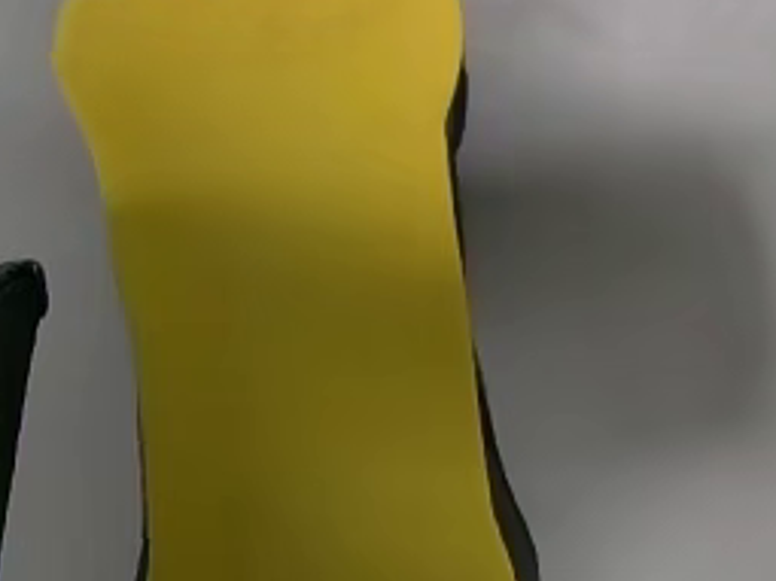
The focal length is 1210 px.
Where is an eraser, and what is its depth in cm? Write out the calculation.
Pixel: (287, 333)
Opposite edges: (136, 367), (469, 327)
Size in pixels = sqrt((469 - 136)^2 + (367 - 327)^2) = 335 px
Physical size: about 2.9 cm
Depth = focal length * physical size / size in pixels = 1210 * 2.9 / 335 = 10.5 cm
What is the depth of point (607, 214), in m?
0.12
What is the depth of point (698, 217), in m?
0.12
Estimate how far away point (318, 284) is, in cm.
10.2
